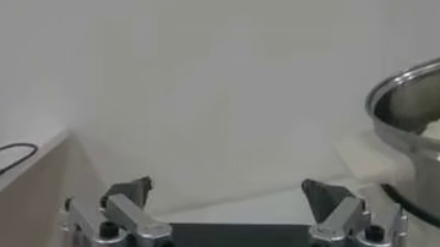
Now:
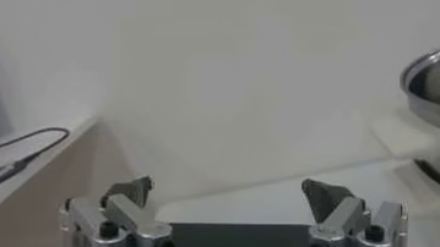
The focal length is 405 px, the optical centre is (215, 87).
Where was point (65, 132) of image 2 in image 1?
[33, 148]
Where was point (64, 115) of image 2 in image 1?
[32, 130]
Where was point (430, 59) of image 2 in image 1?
[395, 81]
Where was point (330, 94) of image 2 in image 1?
[302, 111]
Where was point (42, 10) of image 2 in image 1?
[12, 22]
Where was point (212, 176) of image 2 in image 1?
[184, 192]
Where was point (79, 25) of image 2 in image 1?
[50, 37]
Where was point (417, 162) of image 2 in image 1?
[380, 184]
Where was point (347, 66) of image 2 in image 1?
[318, 83]
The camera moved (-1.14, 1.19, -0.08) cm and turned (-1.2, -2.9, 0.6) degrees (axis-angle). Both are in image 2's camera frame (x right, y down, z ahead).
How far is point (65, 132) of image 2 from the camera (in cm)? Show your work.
Same point in image 1: (33, 148)
Lens distortion: small
With the camera's turn undone = (33, 148) rotated by (1.2, 2.9, -0.6) degrees = (58, 140)
Parallax in y = 140 - 132 = 8 px, too small to triangulate
Depth by eye: about 61.8 cm
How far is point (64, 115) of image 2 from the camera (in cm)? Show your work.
Same point in image 1: (32, 130)
Lens distortion: small
With the camera's turn undone = (32, 130) rotated by (1.2, 2.9, -0.6) degrees = (57, 122)
Parallax in x = 57 - 64 = -7 px, too small to triangulate
Depth by eye: about 76.3 cm
